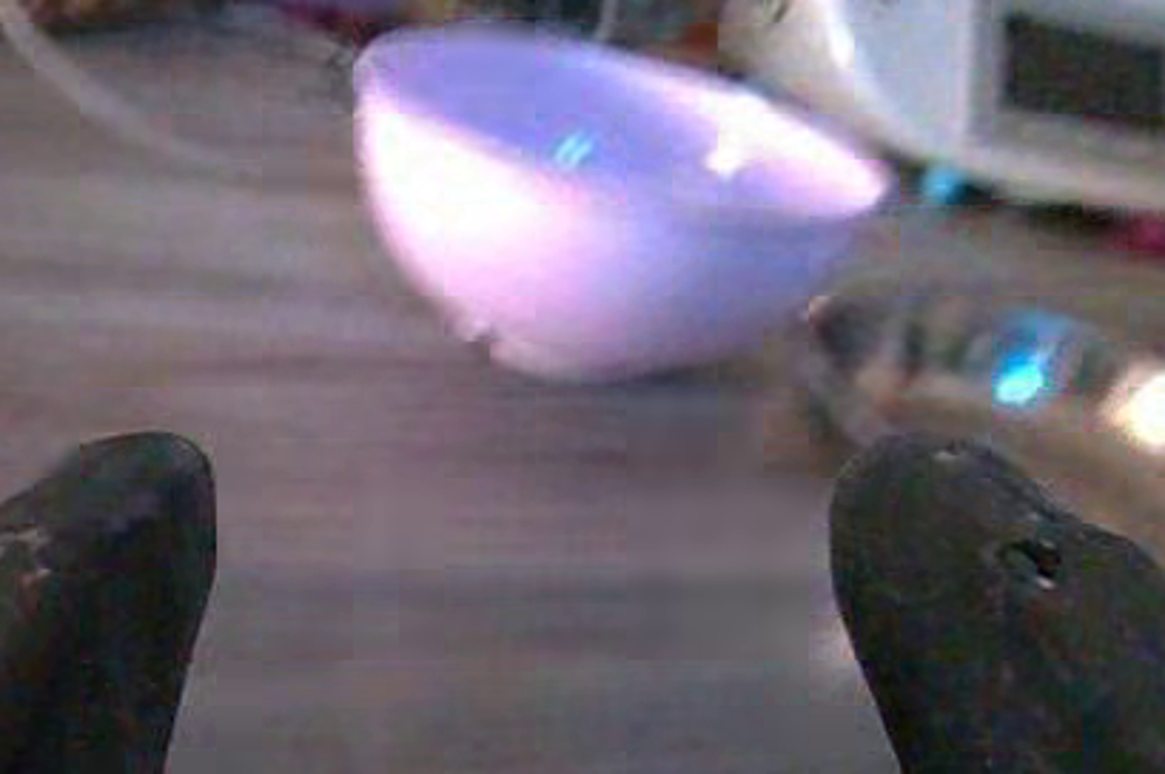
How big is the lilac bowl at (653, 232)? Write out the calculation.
Real size ≈ 12.4 cm
Edge pixels: (361, 159), (828, 276)
Size in pixels = √((828 - 361)² + (276 - 159)²) = 481 px
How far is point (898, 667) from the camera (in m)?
0.087
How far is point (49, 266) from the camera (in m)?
0.312
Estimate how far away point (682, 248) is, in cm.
27.5
